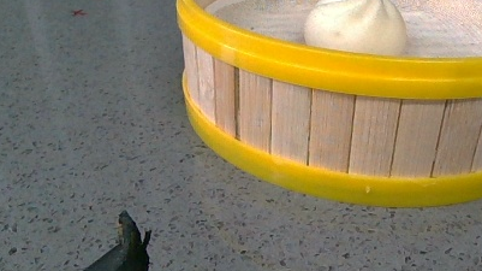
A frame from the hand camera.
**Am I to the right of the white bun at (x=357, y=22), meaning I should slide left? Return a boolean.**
False

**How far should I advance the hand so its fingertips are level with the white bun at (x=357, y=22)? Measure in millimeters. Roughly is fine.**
173 mm.

